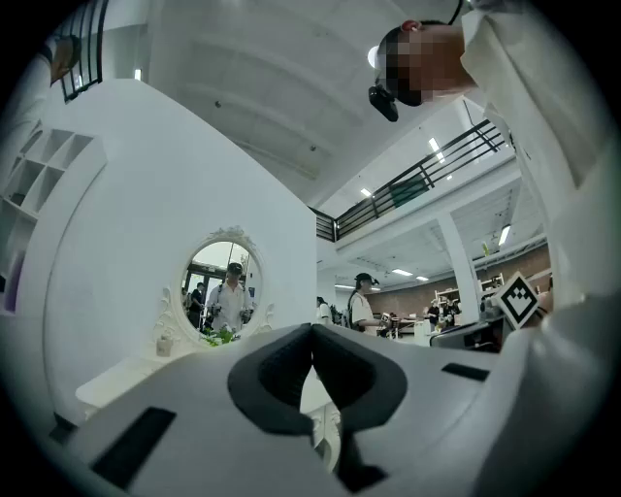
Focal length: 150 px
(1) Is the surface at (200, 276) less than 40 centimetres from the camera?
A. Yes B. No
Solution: B
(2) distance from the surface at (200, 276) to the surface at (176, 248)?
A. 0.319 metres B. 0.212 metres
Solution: B
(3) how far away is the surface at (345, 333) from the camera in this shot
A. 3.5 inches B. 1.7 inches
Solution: A
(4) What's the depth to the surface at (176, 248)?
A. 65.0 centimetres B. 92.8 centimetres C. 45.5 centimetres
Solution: A
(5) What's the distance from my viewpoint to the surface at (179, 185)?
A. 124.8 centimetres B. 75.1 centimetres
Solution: B
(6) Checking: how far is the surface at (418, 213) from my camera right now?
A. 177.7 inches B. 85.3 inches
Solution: B
